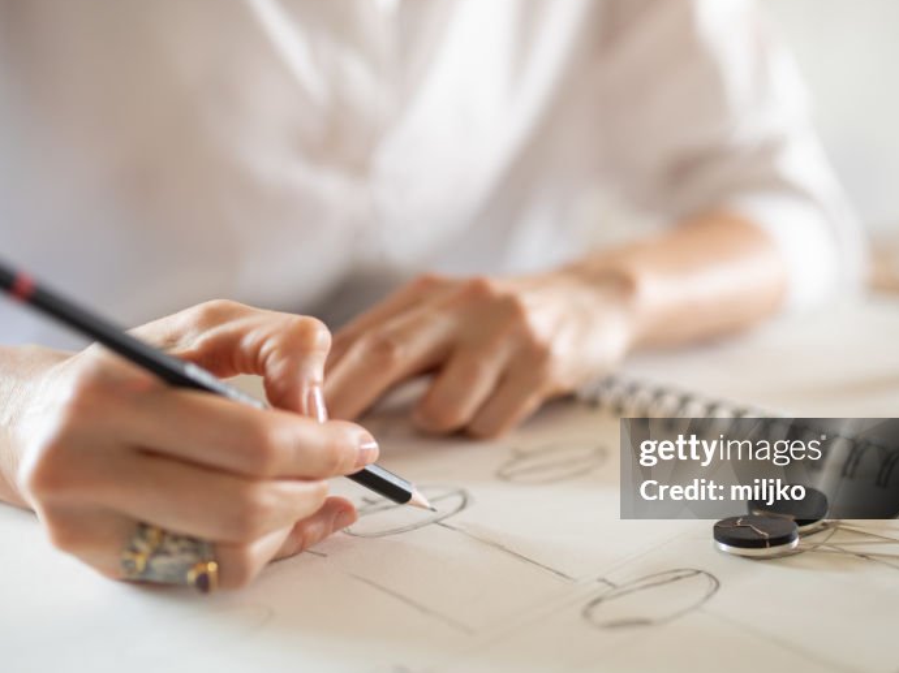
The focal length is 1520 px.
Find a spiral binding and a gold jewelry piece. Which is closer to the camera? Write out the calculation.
Spiral binding: at (856, 456), depth ≈ 53.0 cm
Gold jewelry piece: at (170, 559), depth ≈ 44.2 cm
Compare the depths: 44.2 < 53.0
Closer to the camera: gold jewelry piece
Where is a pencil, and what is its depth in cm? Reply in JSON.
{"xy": [145, 352], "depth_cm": 42.2}
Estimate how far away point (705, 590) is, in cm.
45.4
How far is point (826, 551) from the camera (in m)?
0.478
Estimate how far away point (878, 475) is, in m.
0.518
